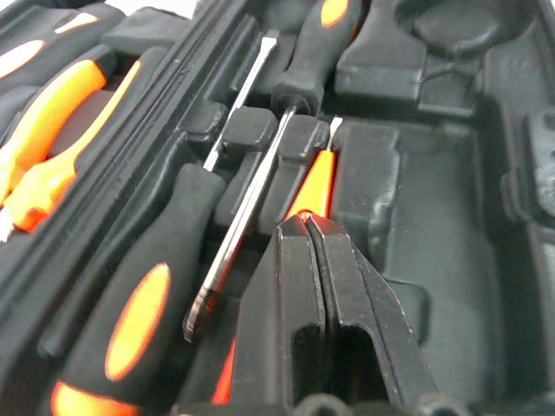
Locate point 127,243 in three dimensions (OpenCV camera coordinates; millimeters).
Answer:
(-47, 10, 107)

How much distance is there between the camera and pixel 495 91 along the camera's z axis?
12.2cm

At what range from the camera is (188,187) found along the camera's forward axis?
112 millimetres

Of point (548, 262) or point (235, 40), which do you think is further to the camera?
point (235, 40)

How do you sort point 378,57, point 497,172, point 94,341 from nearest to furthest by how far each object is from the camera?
point 94,341, point 497,172, point 378,57

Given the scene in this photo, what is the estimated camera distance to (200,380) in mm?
90

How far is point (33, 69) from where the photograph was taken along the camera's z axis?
15.0cm

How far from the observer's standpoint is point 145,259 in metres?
0.10

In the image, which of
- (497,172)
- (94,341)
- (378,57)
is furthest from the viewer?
(378,57)

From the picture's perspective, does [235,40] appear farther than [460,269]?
Yes

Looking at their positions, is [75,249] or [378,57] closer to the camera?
[75,249]

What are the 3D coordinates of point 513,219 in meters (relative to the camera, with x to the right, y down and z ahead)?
(0.068, 0.003, 0.098)

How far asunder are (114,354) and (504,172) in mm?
125

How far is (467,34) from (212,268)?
5.68 inches

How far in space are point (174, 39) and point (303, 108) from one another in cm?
7.2

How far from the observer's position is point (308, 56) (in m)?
0.14

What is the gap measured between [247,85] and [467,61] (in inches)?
3.55

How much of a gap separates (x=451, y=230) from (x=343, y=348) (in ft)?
0.21

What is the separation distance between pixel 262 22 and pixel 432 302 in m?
0.15

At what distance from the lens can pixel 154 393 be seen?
8.9 cm

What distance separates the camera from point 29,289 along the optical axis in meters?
0.09

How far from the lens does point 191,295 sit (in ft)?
0.33

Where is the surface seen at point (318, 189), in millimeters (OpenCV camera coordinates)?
(13, -7, 109)
